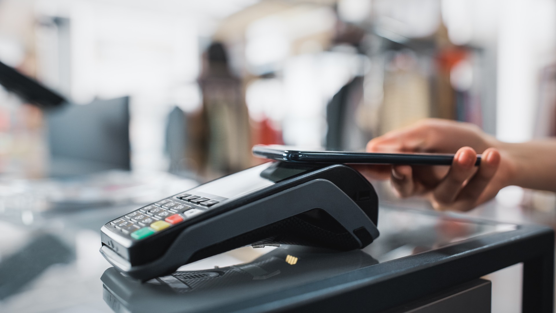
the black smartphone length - 153 mm
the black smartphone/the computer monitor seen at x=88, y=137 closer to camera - The black smartphone
